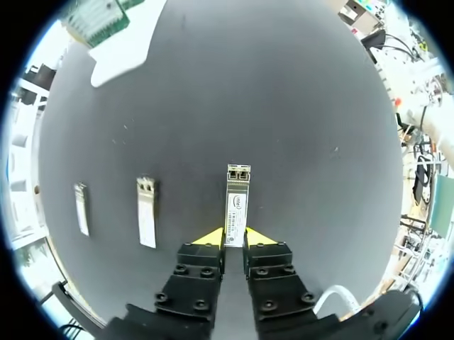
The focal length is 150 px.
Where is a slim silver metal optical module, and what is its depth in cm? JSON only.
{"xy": [238, 173], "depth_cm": 9.8}
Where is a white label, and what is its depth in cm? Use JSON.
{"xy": [235, 222], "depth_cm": 10.0}
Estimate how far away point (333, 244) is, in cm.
11.8
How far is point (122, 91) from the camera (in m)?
0.098
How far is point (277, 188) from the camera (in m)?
0.112
